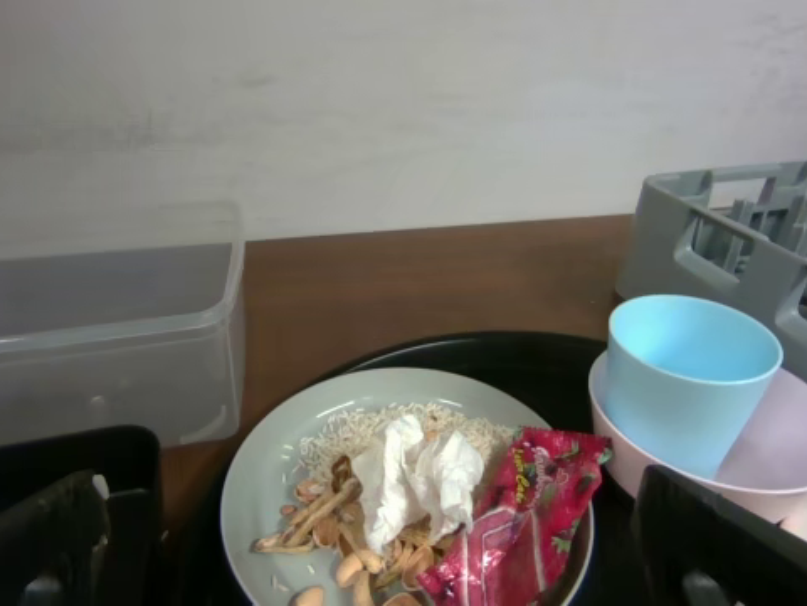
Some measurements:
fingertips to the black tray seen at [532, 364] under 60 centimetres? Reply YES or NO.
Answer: YES.
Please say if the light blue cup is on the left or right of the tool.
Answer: Right.
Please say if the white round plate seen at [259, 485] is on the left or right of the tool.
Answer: Left.
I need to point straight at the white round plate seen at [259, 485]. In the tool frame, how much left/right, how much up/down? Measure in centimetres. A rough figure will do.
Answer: Left 6 centimetres; down 15 centimetres.
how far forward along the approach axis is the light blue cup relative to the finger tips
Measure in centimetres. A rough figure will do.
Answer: 19 centimetres.
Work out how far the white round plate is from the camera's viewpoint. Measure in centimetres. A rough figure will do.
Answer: 30 centimetres.
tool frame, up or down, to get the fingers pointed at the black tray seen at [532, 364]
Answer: Down.
